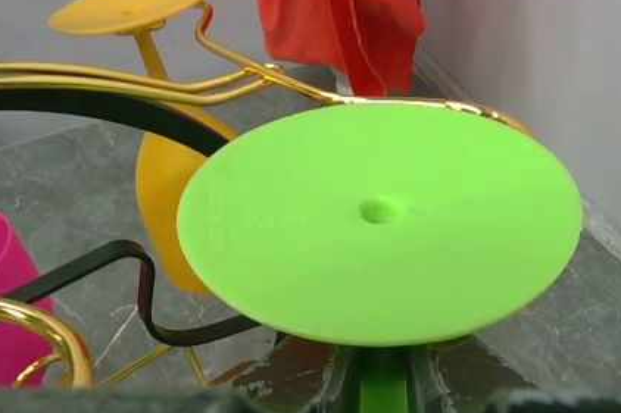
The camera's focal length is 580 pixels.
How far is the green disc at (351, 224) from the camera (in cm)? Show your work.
Physical size ~ 6.9 cm
Edge pixels: (178, 224), (580, 224)
Size in pixels = 580 - 178 = 402 px
Depth = focal length * physical size / size in pixels = 580 * 6.9 / 402 = 10.0 cm
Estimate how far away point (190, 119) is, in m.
0.212
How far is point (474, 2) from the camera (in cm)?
57.0
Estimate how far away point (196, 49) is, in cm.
77.1
